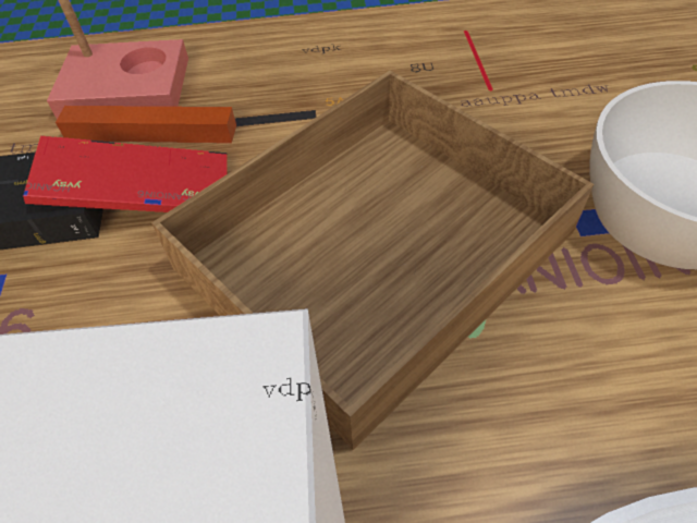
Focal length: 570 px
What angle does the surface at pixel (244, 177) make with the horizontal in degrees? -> 90 degrees.
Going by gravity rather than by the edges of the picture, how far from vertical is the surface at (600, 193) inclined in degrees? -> 15 degrees.
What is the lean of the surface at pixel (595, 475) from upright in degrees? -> 90 degrees.
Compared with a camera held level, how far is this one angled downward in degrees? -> 53 degrees.
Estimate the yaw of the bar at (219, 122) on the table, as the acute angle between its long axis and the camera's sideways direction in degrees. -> 4 degrees.
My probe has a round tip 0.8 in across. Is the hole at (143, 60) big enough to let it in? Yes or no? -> Yes.
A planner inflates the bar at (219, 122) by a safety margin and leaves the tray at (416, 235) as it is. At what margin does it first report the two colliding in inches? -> 2.3 in.
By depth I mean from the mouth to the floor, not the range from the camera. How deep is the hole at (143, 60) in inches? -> 0.4 in.
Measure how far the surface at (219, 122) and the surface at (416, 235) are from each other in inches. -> 5.9 in.
